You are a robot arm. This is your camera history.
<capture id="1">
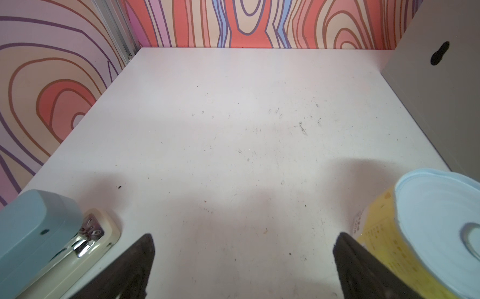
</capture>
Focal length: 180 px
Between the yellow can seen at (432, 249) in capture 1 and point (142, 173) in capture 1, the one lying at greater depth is point (142, 173) in capture 1.
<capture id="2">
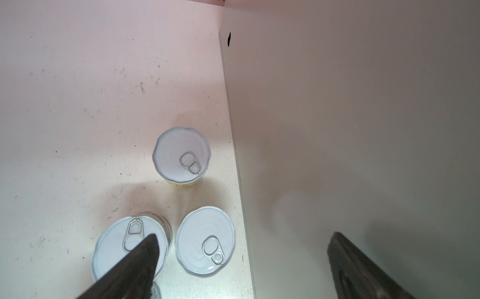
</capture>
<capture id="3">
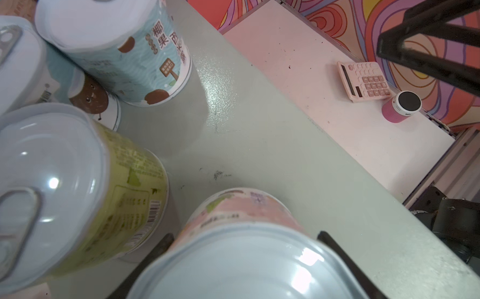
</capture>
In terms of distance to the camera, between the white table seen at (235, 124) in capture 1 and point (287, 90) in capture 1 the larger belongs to point (287, 90) in capture 1.
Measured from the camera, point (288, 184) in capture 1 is 7.5 in away.
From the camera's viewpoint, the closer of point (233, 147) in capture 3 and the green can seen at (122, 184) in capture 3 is the green can seen at (122, 184) in capture 3.
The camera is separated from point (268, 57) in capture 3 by 23.1 in.
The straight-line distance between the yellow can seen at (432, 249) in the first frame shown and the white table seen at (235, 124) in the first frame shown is 7.9 in.
